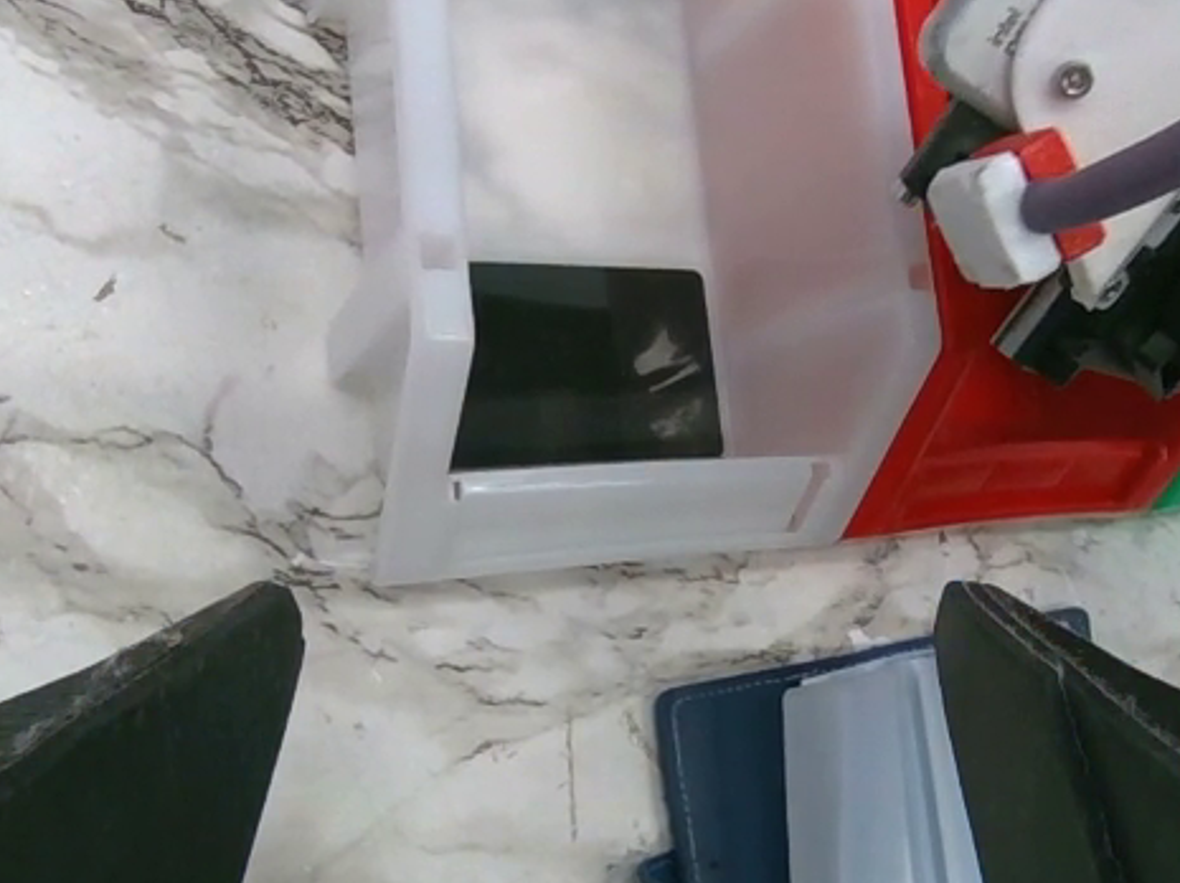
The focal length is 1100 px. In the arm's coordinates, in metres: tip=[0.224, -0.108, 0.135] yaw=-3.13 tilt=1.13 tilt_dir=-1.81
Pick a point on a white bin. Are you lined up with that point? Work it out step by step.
White bin: pixel (615, 11)
Where the gripper would land if lowered vertically: (388, 644)
Error right in the image ≈ 0.053 m
Error up in the image ≈ 0.178 m
Image right, in the arm's axes = (cos(yaw), sin(yaw)) = (cos(-3.13), sin(-3.13)) = (-1.000, -0.012)
Image up, in the arm's axes = (-sin(yaw), cos(yaw)) = (0.012, -1.000)
Move = error right × image right + error up × image up = 0.053 × (-1.000, -0.012) + 0.178 × (0.012, -1.000) = (-0.051, -0.179) m
New position = tip + move = (0.224, -0.108) + (-0.051, -0.179) = (0.173, -0.287) m
Length of the move = √((-0.051)² + (-0.179)²) = 0.186 m
Lined up (within 0.02 m)? 0.186 ≥ 0.02, so no
